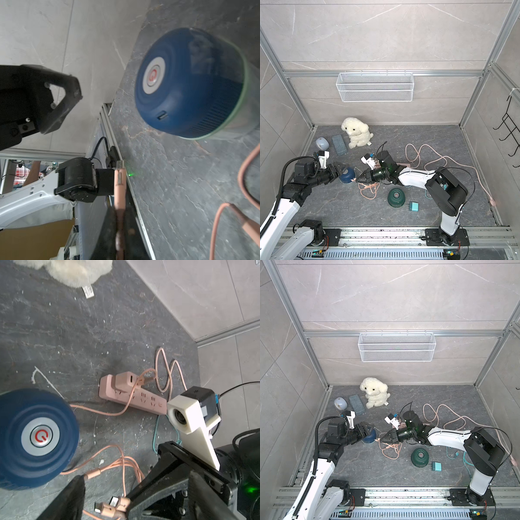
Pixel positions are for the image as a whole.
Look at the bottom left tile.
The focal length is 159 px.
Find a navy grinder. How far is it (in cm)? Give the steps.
Pixel: (20, 436)
Opposite edges: (11, 391), (29, 488)
Size in the image = √((29 - 11)² + (488 - 391)²) = 99 px
True size ≈ 7.3 cm
Depth = focal length × true size / size in the image = 159 × 7.3 / 99 = 11.7 cm
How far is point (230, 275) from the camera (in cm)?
53.9
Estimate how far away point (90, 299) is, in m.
0.34
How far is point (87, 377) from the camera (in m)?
0.31
